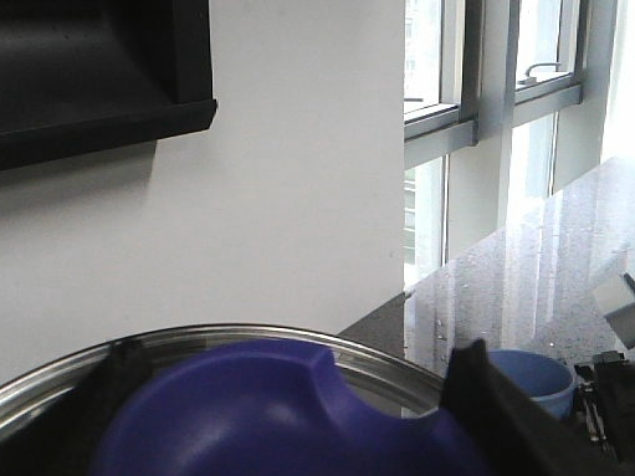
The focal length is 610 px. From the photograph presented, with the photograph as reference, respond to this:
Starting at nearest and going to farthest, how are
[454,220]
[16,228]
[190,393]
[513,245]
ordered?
[190,393] < [16,228] < [513,245] < [454,220]

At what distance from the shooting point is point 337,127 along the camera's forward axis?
683mm

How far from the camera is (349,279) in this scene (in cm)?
76.7

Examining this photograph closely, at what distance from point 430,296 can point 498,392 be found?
0.79 meters

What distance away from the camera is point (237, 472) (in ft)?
0.33

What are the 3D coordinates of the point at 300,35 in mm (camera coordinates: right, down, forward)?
(-17, -203, 606)

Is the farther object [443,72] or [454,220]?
[454,220]

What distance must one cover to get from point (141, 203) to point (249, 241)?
13.7 cm

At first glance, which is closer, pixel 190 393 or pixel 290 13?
pixel 190 393

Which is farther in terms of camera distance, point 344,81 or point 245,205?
point 344,81

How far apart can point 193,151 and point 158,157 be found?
3.7 centimetres

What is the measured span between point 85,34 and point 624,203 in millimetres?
1123

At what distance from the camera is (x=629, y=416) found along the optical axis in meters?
0.41

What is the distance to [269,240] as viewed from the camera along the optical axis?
2.073ft

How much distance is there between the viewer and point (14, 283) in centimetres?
43.2

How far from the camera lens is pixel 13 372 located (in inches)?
17.55

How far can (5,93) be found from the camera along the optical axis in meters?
0.35

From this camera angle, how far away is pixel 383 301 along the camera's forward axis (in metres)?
0.85

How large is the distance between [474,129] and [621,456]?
1427 mm

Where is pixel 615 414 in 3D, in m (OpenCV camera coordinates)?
(0.196, 0.115, 0.417)

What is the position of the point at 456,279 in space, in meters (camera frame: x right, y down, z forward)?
(0.206, 0.060, 0.917)

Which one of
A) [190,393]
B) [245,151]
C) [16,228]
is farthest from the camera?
[245,151]

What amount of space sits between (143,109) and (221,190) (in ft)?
0.54
